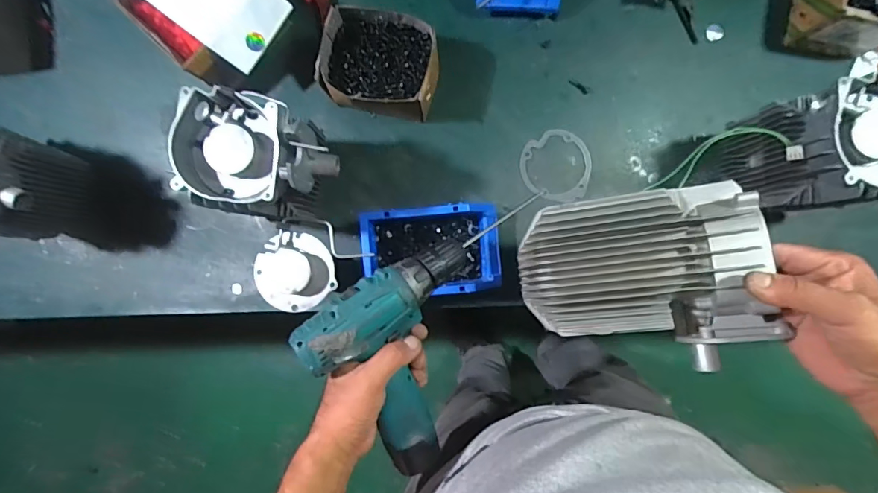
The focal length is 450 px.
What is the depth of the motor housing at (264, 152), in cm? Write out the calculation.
Endpoints: (168, 156), (339, 157)
True size ≈ 18.9 cm
Size in the image = sqrt((339 - 168)^2 + (157 - 156)^2) = 171 px
Distance = focal length * true size / size in the image = 450 * 18.9 / 171 = 49.7 cm
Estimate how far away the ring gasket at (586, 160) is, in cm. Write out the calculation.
Endpoints: (555, 128), (555, 202)
True size ≈ 10.4 cm
Size in the image = 202 - 128 = 74 px
Distance = focal length * true size / size in the image = 450 * 10.4 / 74 = 63.2 cm
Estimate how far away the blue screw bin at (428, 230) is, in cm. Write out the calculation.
Endpoints: (360, 251), (499, 241)
True size ≈ 18.9 cm
Size in the image = sqrt((499 - 360)^2 + (251 - 241)^2) = 139 px
Distance = focal length * true size / size in the image = 450 * 18.9 / 139 = 61.2 cm
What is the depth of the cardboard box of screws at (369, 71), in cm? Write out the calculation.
Endpoints: (318, 50), (439, 73)
True size ≈ 16.6 cm
Size in the image = sqrt((439 - 318)^2 + (73 - 50)^2) = 123 px
Distance = focal length * true size / size in the image = 450 * 16.6 / 123 = 60.7 cm
